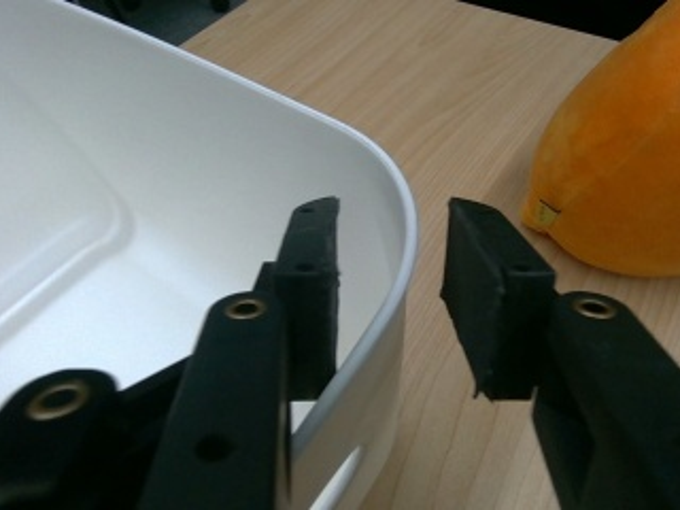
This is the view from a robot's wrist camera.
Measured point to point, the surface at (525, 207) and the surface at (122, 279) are 228 millimetres apart.
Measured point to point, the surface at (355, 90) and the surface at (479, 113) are 96 millimetres apart.
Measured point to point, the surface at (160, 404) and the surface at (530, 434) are 178 millimetres apart.
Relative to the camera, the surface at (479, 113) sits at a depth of 327 millimetres.
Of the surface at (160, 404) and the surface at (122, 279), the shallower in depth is the surface at (160, 404).
